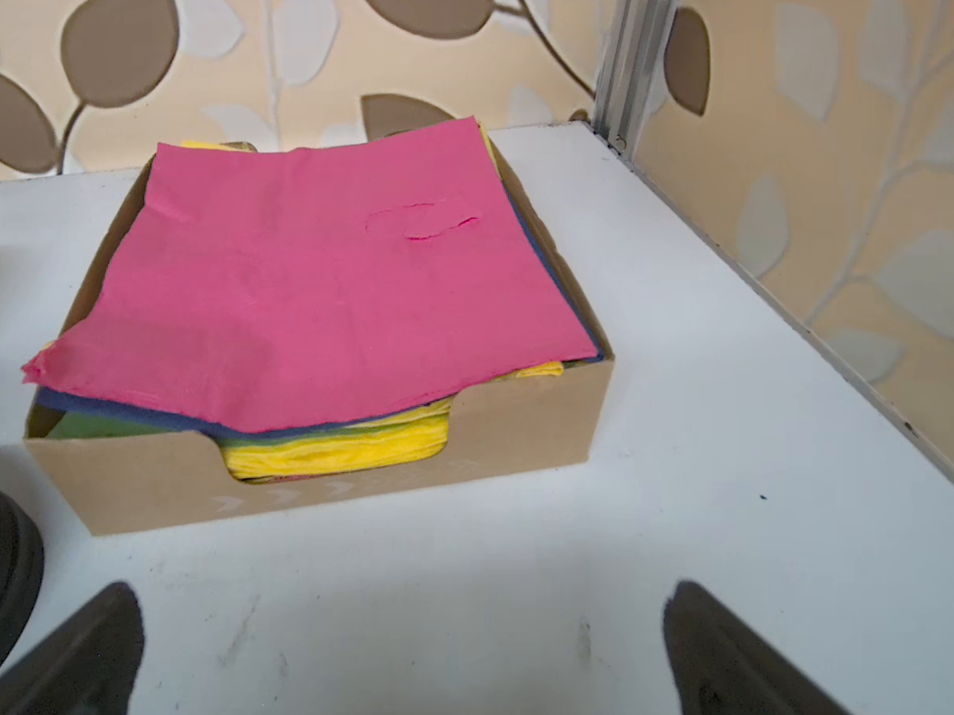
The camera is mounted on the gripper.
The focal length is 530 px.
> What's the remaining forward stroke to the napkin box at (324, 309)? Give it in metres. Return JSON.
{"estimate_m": 0.134}
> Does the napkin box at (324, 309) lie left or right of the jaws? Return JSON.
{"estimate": "left"}
